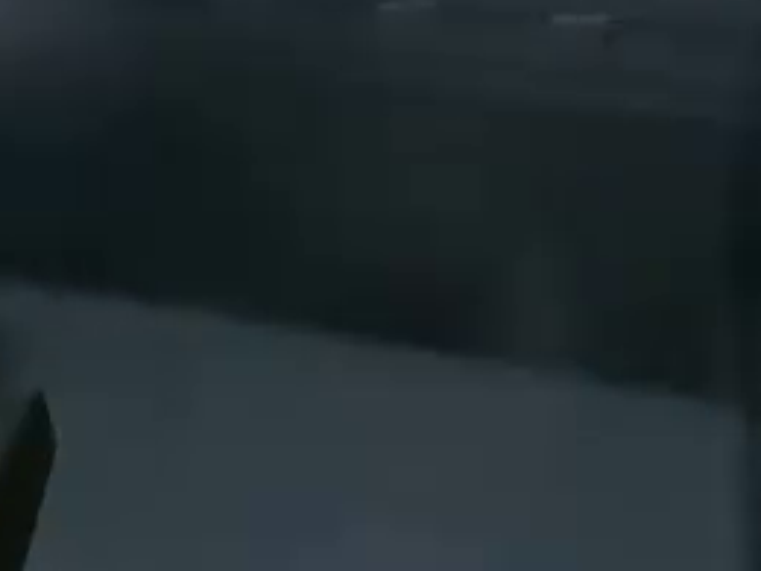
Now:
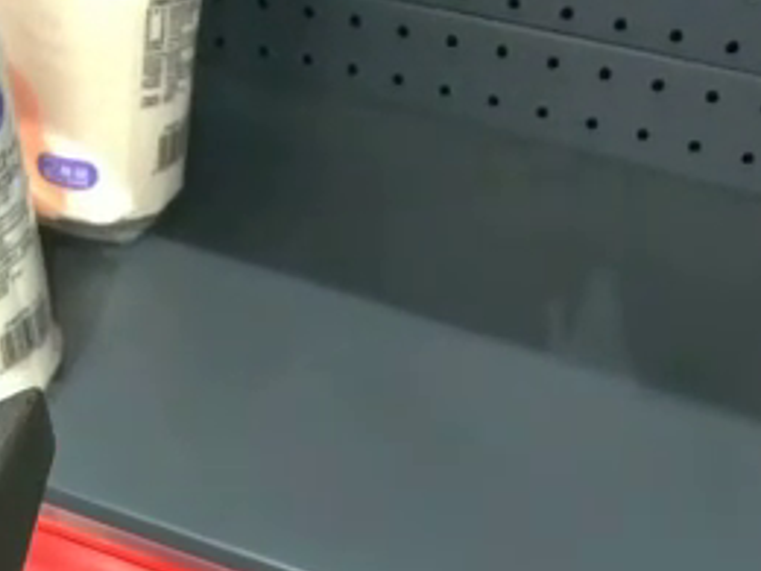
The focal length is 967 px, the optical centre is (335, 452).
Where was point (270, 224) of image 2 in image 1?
[165, 244]
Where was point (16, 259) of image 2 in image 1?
out of view
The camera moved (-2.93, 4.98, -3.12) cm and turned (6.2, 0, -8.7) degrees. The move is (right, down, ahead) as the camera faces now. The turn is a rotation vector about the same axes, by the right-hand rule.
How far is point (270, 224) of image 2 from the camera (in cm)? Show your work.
In image 1: (165, 244)
Lens distortion: small
Without the rotation = (165, 244) rotated by (-6.2, 0, 8.7) degrees = (193, 328)
Parallax in y = 328 - 224 = 104 px
Pixels from centre = 328 - 452 = -124 px
Depth = (focal length * move down - pixels from centre * move ahead) / parallax = (967 * 4.98 - (-124) * (-3.12)) / 104 = (4815.66 - 386.88) / 104 = 4428.78 / 104 = 42.6 cm
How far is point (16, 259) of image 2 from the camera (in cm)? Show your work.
In image 1: out of view, so can't triangulate
Depth ~ 29.1 cm
